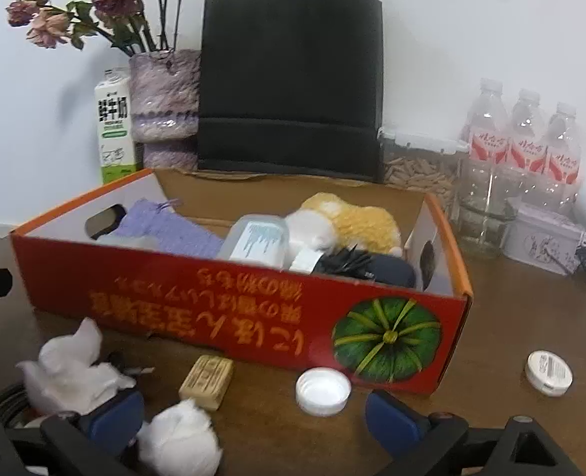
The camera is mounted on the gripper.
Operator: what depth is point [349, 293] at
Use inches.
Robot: 7.3in
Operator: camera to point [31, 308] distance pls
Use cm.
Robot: 26.8cm
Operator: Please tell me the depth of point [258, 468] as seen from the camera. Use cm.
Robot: 15.2cm
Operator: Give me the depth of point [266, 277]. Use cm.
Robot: 19.4cm
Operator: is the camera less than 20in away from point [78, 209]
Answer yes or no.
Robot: yes
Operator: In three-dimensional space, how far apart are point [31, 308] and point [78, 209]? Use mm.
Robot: 105mm
